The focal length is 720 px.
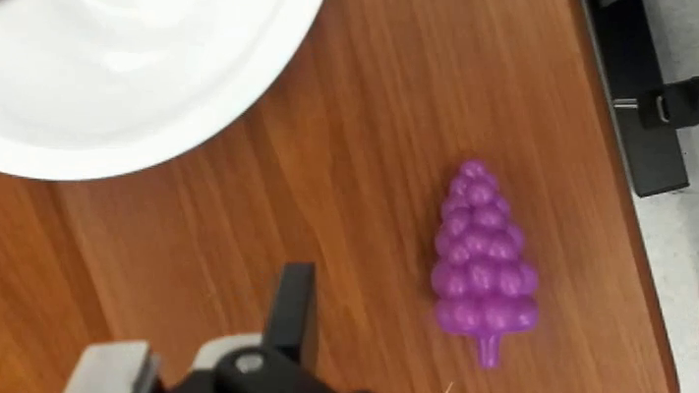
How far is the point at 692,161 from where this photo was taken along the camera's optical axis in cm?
102.4

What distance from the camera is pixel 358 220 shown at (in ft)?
1.100

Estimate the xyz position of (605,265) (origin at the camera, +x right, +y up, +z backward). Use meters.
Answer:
(0.117, -0.032, -0.323)

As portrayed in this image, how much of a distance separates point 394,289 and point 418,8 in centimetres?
12.9

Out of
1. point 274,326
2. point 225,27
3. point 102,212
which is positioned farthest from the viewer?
point 102,212

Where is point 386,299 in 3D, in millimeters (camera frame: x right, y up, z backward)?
(18, -49, -339)

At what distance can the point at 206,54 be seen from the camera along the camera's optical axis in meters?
0.309

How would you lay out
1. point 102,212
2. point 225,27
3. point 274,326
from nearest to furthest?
point 274,326 → point 225,27 → point 102,212

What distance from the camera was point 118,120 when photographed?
305 mm

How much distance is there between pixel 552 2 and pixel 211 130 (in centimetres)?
15.6

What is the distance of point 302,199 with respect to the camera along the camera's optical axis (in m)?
0.337

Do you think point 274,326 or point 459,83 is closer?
point 274,326

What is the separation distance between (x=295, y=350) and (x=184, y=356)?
0.808 feet

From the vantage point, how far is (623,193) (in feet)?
1.049

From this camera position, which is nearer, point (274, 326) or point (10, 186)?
point (274, 326)

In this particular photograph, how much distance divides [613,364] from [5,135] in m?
0.282

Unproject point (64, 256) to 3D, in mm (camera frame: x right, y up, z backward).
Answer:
(-137, -29, -357)

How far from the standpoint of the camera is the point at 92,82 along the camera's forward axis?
0.325m

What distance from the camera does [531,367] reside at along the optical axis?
335 millimetres

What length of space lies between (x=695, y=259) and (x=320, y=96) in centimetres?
90.7

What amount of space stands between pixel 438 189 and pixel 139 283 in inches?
5.94

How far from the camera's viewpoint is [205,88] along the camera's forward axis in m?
0.290
